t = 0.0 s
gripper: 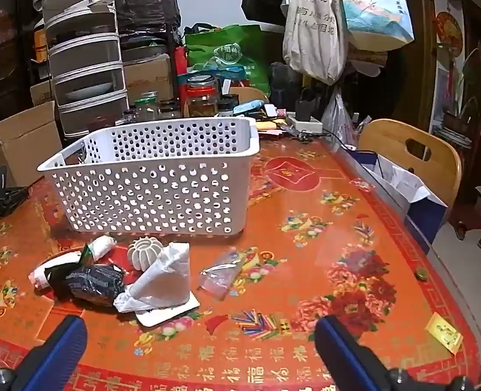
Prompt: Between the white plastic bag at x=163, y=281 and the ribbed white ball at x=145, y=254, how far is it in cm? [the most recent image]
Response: That's roughly 7.3 centimetres.

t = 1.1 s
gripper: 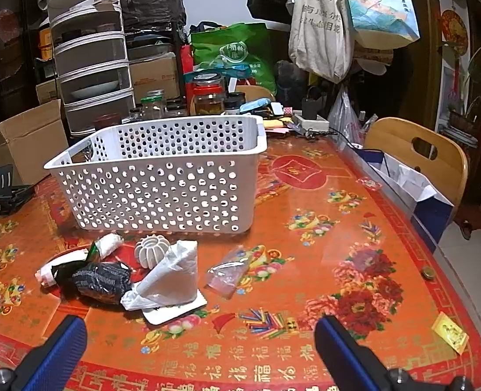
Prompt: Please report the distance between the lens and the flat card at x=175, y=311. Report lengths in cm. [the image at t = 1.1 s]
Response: Approximately 23.9 centimetres.

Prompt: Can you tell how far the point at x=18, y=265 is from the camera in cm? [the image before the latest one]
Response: Its depth is about 29.6 centimetres.

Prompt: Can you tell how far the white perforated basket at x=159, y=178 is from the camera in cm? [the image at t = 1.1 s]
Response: 29.9 centimetres or so.

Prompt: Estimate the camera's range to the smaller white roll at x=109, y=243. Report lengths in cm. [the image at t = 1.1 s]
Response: About 31.1 centimetres from the camera.

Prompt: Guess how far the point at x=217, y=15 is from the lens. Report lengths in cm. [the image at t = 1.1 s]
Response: About 129.7 centimetres.

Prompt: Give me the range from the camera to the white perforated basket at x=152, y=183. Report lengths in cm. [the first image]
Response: It's roughly 29.9 centimetres from the lens.

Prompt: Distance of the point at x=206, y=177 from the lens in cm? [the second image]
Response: Its depth is about 29.9 centimetres.

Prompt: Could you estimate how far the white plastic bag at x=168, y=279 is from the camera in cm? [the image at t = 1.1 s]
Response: Looks like 22.1 centimetres.

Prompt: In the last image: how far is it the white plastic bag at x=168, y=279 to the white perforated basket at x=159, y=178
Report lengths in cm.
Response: About 12.5 centimetres apart.

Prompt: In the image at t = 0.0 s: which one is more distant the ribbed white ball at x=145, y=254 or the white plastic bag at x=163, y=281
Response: The ribbed white ball is the farther one.

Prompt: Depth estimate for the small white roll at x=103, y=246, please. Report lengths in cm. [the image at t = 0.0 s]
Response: It's about 30.7 centimetres away.

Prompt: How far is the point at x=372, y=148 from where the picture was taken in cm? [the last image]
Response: It's roughly 78.7 centimetres from the lens.

